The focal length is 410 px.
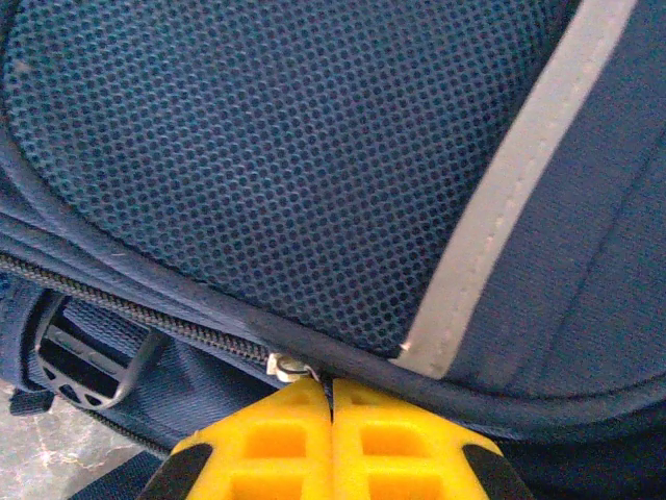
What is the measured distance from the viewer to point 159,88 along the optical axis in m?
0.085

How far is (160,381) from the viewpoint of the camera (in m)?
0.124

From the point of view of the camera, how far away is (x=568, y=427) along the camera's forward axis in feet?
0.294

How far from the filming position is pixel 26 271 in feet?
0.309

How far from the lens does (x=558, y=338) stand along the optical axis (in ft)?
0.285

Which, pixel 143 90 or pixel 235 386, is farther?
pixel 235 386

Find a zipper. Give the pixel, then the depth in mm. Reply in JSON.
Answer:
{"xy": [285, 366], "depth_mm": 89}

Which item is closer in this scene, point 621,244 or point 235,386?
point 621,244

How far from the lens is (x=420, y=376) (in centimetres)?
8.3

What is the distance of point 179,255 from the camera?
8.5 centimetres

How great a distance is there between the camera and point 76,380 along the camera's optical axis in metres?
0.119

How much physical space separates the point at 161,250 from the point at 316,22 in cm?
5.9

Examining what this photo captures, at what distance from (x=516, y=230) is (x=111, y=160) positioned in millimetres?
86

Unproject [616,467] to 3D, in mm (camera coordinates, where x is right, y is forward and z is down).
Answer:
(67, 97, 53)

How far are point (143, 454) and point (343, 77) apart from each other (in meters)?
0.180

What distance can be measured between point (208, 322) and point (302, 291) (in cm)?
2.3

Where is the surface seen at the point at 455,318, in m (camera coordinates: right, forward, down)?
(0.024, 0.083, 0.015)
